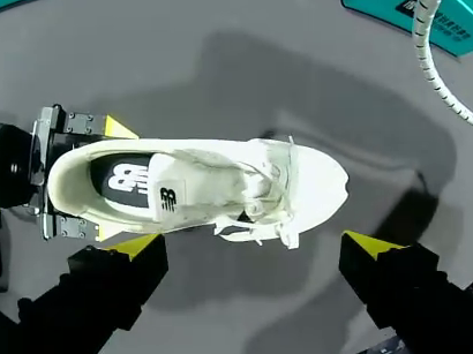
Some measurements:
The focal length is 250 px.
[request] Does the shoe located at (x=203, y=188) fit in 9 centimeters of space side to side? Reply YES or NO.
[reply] YES.
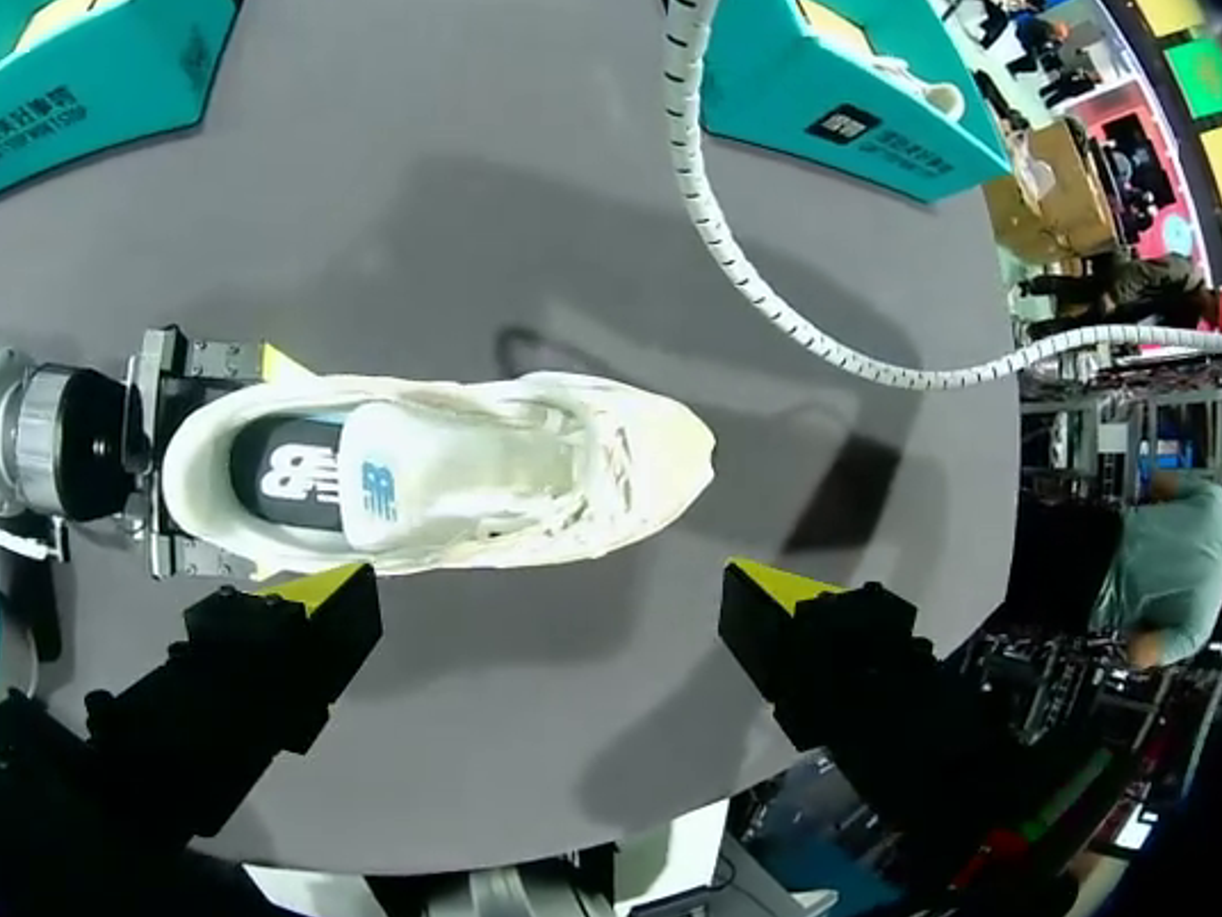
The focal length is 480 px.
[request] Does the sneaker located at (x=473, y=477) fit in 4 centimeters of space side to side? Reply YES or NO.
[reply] NO.
